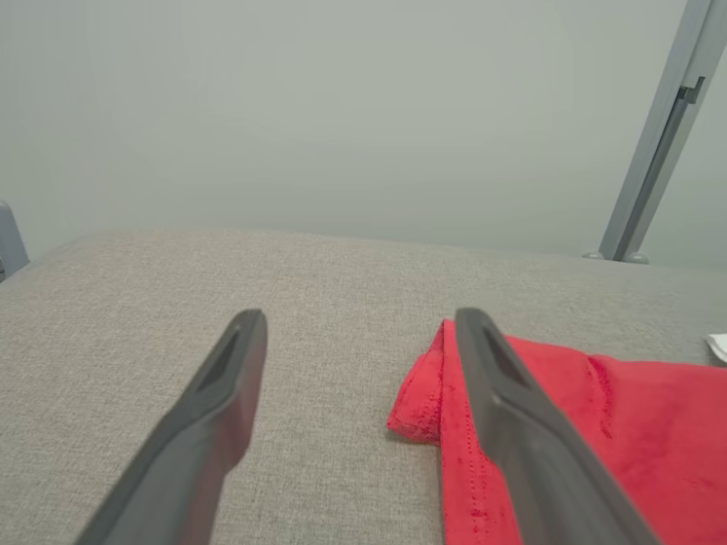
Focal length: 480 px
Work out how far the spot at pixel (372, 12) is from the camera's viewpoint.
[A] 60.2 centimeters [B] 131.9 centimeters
A

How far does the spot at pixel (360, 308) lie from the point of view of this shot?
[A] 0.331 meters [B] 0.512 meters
A

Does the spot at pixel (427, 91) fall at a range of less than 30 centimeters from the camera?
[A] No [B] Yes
A

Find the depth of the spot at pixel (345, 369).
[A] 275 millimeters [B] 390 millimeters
A

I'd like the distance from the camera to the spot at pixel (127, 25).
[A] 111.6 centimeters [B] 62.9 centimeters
B

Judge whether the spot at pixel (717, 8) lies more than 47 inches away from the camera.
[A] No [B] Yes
A

